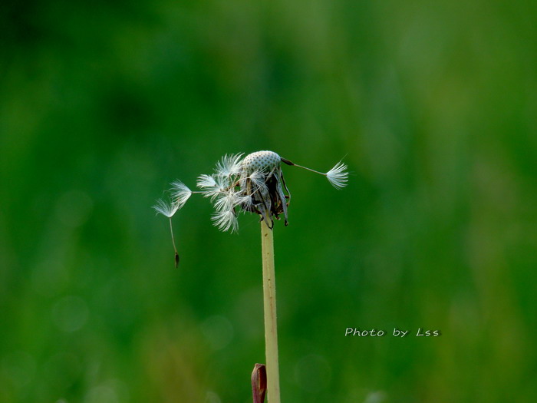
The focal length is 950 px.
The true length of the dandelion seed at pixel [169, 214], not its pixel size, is two centimetres.
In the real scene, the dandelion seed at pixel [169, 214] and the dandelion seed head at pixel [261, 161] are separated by six centimetres, point to point.
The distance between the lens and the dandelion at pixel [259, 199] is twenty centimetres.
